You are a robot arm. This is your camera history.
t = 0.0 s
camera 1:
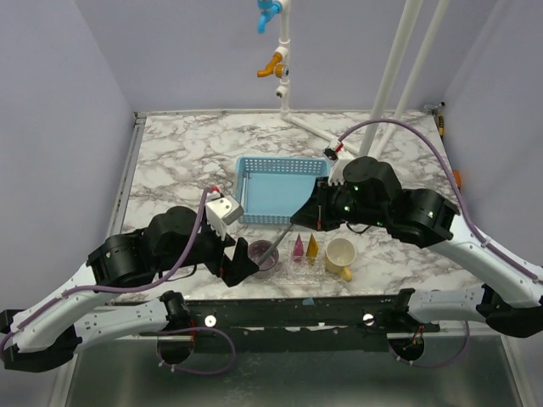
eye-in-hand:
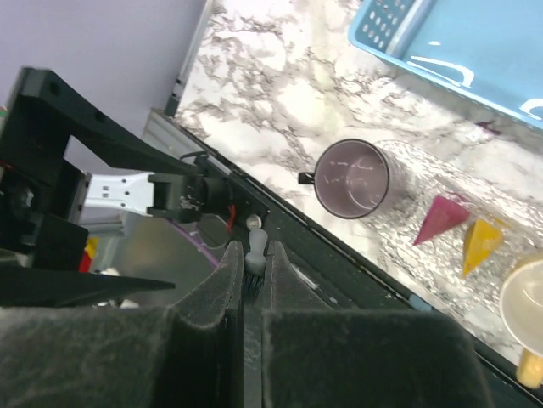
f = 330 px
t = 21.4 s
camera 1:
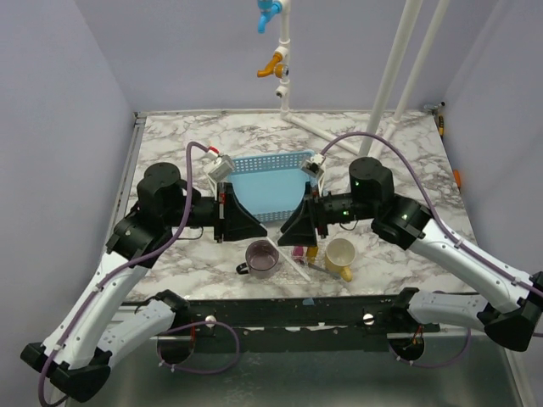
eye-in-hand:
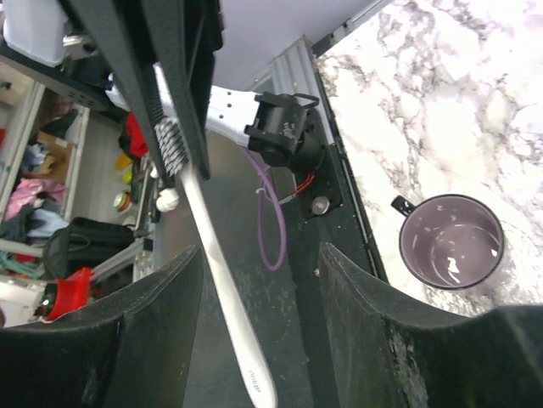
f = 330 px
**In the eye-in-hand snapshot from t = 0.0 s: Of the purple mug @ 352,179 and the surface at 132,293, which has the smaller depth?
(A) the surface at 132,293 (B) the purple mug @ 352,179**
A

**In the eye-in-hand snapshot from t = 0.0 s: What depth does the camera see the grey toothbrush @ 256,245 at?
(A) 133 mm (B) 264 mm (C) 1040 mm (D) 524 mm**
A

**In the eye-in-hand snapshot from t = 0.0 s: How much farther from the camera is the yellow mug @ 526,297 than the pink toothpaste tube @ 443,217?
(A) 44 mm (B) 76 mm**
A

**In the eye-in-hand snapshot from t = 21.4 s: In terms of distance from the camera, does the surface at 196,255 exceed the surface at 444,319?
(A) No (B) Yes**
B

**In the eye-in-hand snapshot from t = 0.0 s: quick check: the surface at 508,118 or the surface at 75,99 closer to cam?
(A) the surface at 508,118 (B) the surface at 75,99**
B

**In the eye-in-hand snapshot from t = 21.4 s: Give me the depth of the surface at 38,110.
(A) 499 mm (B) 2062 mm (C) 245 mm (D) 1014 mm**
B

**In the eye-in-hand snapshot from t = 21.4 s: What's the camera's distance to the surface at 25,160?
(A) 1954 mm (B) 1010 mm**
A

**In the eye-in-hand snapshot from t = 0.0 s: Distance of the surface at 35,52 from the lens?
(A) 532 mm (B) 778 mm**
A

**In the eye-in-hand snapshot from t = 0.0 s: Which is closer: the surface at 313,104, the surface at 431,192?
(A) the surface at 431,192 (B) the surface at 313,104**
A

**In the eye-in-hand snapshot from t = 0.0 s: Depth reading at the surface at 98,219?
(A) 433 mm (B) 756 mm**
B

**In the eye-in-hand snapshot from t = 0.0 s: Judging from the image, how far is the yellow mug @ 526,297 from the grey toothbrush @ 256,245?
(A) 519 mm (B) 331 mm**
B

